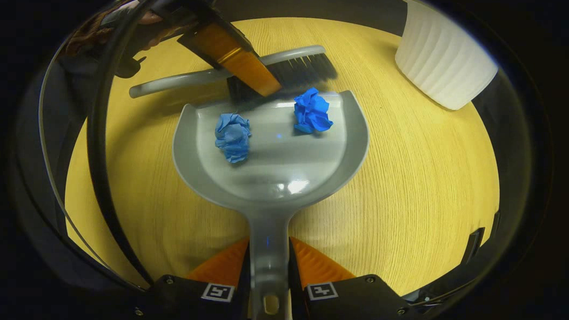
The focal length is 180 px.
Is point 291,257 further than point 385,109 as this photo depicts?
No

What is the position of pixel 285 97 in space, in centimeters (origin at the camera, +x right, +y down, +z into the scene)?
(0.3, -9.1, 20.8)

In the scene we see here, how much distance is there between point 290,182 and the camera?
0.176m

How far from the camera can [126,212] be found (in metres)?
0.181

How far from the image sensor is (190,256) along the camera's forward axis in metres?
0.161

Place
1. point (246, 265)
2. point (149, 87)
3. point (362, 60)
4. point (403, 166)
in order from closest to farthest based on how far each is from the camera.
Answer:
point (246, 265) < point (149, 87) < point (403, 166) < point (362, 60)

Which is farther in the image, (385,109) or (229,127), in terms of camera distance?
(385,109)

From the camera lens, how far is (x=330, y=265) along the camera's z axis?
98 millimetres

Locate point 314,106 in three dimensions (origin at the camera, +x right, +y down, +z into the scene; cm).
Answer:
(3.2, -6.4, 17.1)

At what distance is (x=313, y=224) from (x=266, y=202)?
0.209ft

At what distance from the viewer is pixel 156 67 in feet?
1.038

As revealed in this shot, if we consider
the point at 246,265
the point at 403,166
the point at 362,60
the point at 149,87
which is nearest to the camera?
the point at 246,265

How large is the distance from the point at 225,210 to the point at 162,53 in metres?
0.580

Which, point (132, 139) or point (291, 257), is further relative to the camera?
point (132, 139)

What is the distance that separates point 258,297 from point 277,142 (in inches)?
6.85

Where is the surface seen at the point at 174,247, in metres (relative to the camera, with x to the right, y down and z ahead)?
(-0.142, 0.131, 0.165)

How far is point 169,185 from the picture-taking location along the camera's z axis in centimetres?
19.6

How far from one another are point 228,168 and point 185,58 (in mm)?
382

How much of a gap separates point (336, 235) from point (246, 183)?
0.402ft

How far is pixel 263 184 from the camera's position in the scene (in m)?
0.176

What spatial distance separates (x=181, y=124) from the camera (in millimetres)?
168

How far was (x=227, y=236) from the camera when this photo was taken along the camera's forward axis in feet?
0.561

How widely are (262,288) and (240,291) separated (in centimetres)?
3.4
